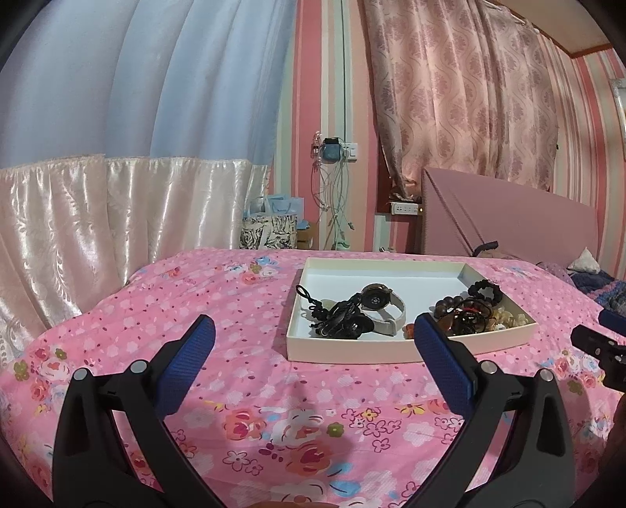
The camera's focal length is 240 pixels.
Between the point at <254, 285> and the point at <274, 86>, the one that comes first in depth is the point at <254, 285>.
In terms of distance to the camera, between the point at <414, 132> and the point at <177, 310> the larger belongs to the point at <414, 132>.
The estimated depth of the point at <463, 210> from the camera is 1.062 meters.
